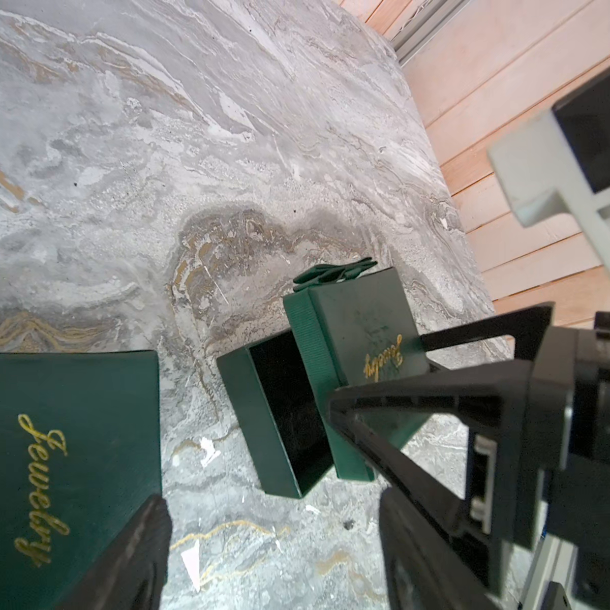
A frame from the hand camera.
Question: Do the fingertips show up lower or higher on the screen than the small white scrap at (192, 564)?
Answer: Higher

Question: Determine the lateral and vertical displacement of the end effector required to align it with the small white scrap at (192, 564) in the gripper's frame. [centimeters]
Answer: left 3.9, then down 8.9

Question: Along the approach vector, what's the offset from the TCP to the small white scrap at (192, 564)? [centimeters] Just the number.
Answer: 3.4

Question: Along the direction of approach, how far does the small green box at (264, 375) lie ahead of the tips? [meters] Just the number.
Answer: 0.092

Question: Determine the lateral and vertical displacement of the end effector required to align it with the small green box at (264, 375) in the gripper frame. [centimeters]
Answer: left 0.6, then down 2.7

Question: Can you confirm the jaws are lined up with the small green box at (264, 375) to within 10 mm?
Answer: No

